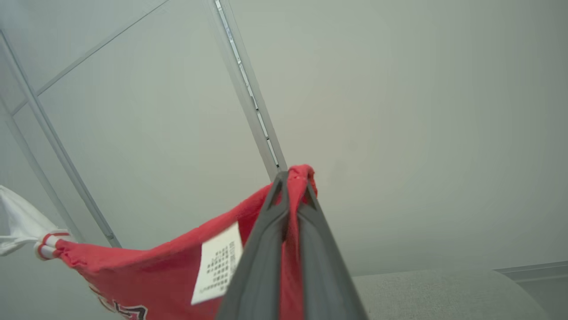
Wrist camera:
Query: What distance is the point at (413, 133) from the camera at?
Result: 670 millimeters.
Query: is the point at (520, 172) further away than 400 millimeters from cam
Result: Yes.
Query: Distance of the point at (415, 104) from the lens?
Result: 647 millimeters.
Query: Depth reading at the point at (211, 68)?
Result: 743 millimeters.
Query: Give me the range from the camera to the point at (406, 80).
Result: 636 millimeters.
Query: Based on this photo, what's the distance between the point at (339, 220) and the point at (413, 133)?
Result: 386 millimeters.
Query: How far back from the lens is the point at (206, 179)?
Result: 867 millimeters.
